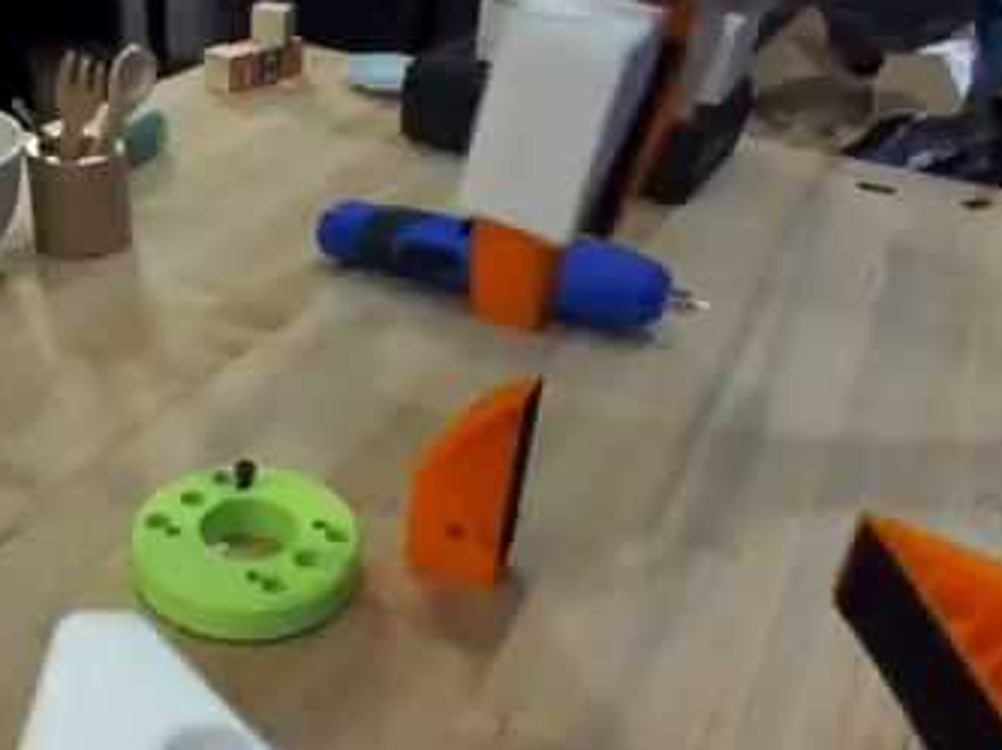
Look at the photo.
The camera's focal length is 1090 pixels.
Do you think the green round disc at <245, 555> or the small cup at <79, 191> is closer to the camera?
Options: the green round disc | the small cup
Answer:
the green round disc
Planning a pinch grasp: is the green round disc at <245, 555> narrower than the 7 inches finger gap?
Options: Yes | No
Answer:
Yes
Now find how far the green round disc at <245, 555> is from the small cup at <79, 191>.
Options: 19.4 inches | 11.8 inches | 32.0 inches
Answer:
11.8 inches
